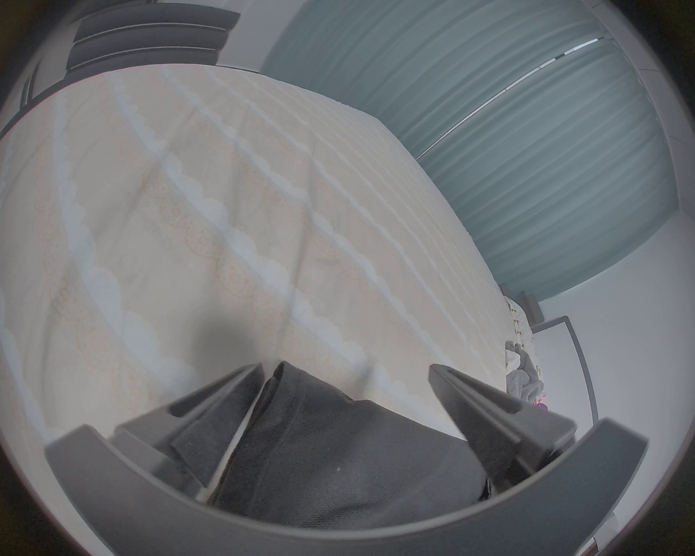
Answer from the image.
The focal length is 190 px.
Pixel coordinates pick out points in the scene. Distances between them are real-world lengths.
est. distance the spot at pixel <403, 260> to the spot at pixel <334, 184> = 129 mm.
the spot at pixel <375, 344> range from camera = 148 mm.
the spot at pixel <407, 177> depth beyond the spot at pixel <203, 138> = 389 mm.
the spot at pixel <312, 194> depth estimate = 178 mm.
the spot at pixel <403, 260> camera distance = 240 mm.
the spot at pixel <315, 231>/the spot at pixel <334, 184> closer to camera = The spot at pixel <315, 231>.
